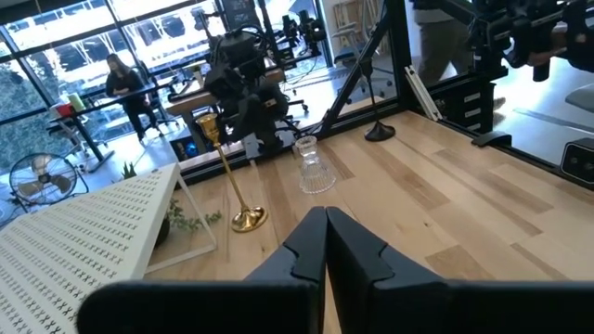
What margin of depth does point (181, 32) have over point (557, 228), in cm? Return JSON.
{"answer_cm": 321}

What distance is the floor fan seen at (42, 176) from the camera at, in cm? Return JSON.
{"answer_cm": 341}

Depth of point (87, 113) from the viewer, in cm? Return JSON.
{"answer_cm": 359}

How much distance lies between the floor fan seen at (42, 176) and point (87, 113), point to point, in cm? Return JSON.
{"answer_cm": 87}

